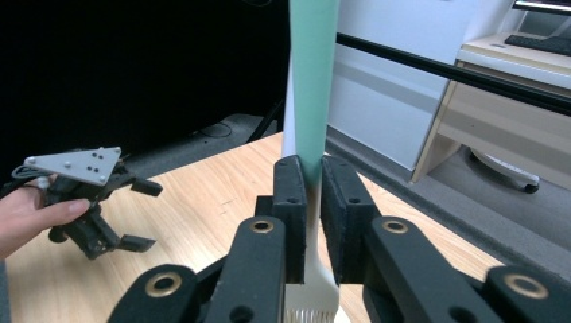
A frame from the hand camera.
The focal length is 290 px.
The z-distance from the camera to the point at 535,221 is 4.7 ft.
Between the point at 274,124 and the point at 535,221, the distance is 5.1 ft.
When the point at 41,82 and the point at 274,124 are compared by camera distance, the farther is the point at 274,124.
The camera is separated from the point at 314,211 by 0.4 ft.
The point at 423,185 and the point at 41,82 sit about 6.0 ft from each other.
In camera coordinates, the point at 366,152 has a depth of 5.9 ft.
